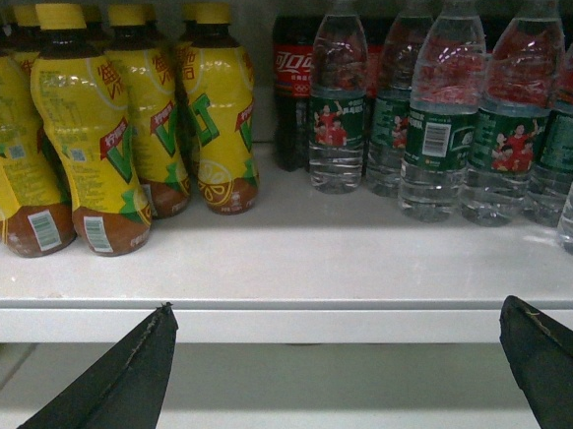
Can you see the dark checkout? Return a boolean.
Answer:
False
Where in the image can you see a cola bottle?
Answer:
(293, 87)
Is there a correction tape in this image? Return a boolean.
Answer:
False
